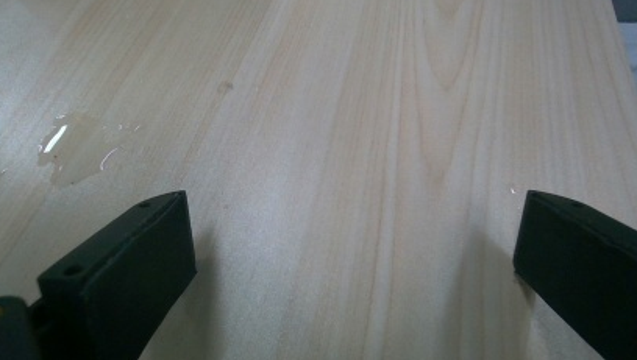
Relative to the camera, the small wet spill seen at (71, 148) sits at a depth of 4.5in.
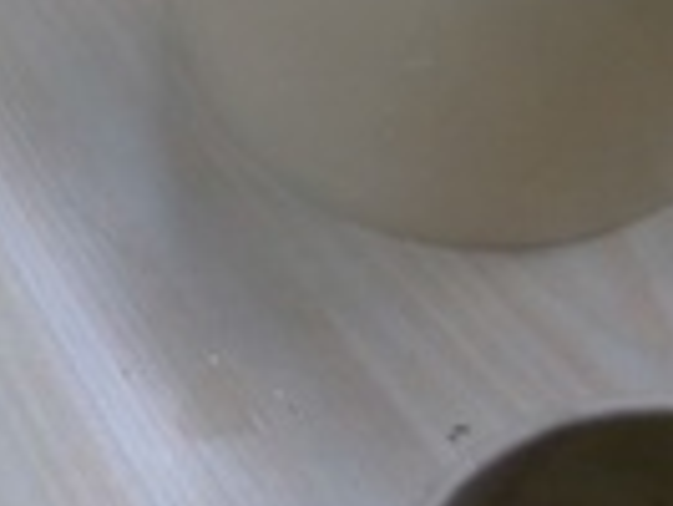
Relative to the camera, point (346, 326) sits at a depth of 8.6in.
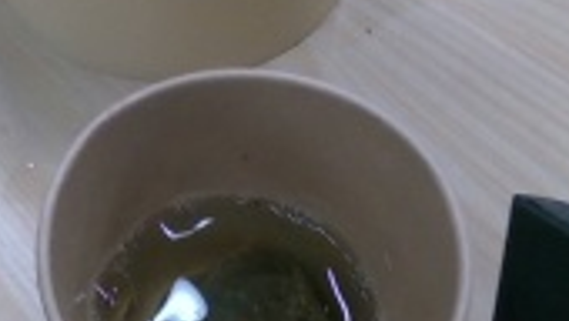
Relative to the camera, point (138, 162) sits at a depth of 5.9in.
